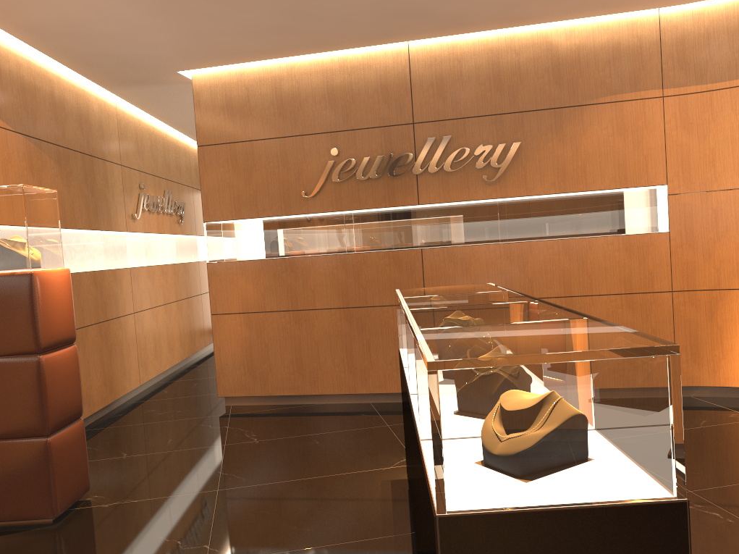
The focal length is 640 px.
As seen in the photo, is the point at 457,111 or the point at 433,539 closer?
the point at 433,539

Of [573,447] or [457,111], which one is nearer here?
[573,447]

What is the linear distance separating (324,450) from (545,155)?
316 centimetres

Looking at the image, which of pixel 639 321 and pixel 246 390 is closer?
pixel 639 321

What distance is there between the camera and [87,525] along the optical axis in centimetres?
374

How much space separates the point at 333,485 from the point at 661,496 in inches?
112

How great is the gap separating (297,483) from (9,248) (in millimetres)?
2263

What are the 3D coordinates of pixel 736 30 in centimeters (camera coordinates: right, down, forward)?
(299, -201, 522)

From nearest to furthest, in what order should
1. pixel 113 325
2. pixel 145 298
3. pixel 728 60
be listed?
pixel 728 60 → pixel 113 325 → pixel 145 298

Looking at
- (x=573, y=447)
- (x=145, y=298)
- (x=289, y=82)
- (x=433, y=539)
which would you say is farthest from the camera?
(x=145, y=298)

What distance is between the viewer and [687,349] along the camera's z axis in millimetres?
5543

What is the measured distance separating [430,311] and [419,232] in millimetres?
3385

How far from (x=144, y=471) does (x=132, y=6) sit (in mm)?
3315

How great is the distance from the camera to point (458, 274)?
19.3 ft

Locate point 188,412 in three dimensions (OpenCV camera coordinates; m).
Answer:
(-1.78, 1.33, 6.31)

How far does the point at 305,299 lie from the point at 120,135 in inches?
119

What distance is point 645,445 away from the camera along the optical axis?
1533 mm

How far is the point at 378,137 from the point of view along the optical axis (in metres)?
5.96

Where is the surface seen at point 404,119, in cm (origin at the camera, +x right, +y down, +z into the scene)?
(33, -144, 590)

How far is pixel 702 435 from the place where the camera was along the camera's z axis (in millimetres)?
4563

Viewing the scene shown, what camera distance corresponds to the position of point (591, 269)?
5.66 metres

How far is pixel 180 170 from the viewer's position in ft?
30.8

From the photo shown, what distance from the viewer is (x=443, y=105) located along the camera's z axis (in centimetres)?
582
